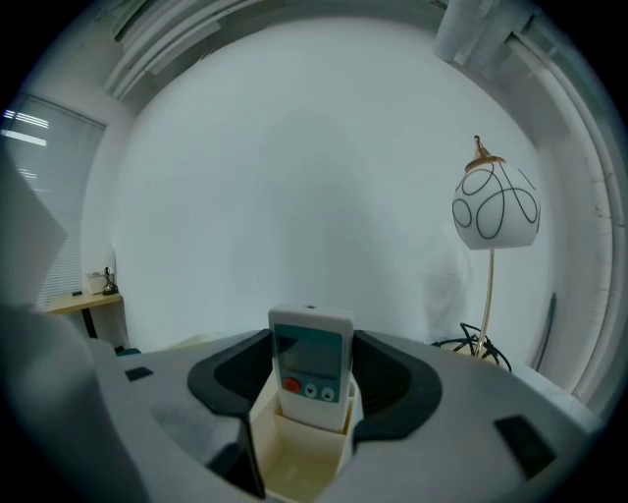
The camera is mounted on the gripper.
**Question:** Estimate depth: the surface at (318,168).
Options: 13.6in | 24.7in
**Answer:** 13.6in

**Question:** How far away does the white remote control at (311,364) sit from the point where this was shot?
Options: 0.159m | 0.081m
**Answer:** 0.081m

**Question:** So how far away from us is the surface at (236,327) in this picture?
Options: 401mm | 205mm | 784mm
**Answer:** 401mm

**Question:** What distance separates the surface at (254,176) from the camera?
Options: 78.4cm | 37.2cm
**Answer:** 37.2cm

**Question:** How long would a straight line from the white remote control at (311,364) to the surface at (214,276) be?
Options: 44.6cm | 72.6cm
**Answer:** 44.6cm

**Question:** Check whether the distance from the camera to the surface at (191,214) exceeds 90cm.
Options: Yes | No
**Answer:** No

